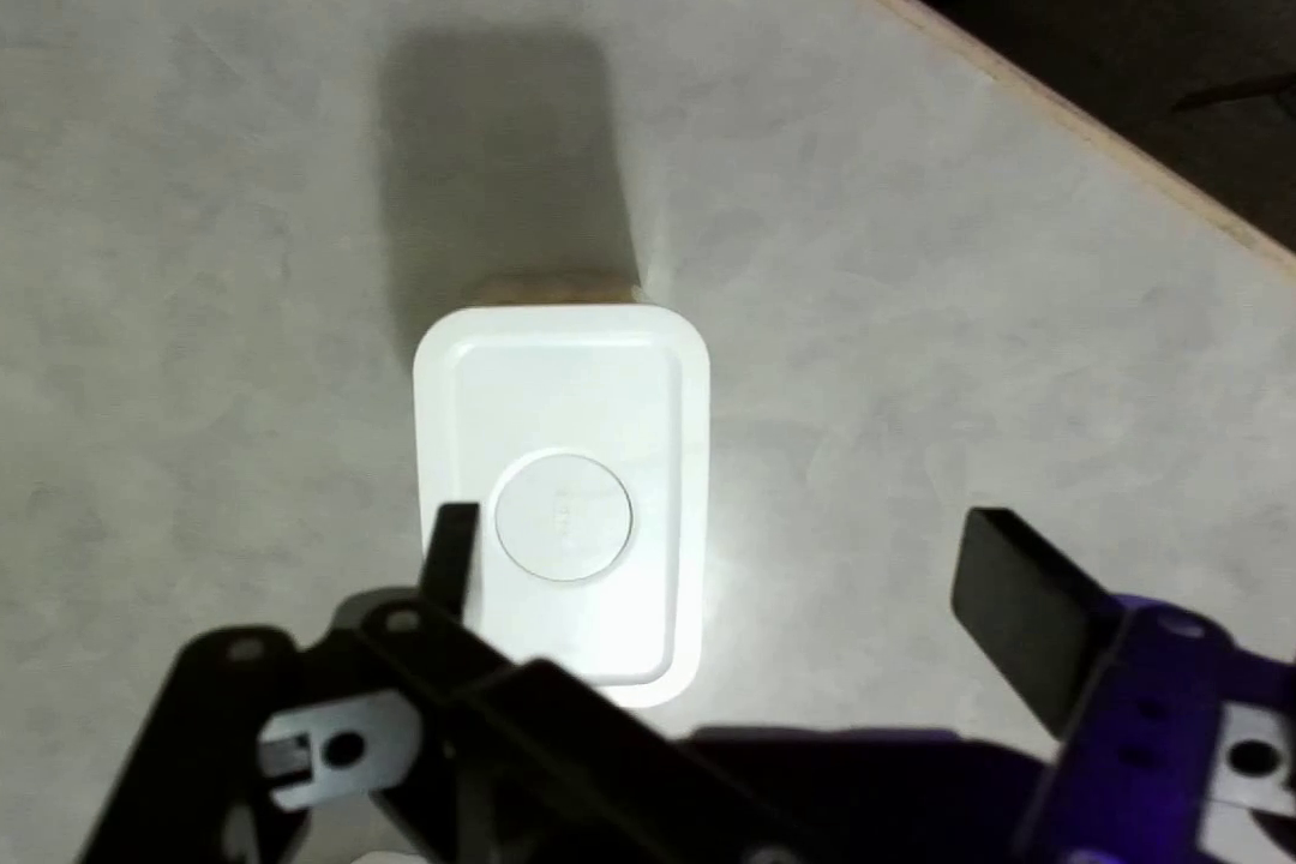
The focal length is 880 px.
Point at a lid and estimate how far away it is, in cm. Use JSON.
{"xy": [562, 396], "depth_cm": 31.2}
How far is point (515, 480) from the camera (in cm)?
32.2
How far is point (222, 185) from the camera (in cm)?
45.2
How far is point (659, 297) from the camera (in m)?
0.466
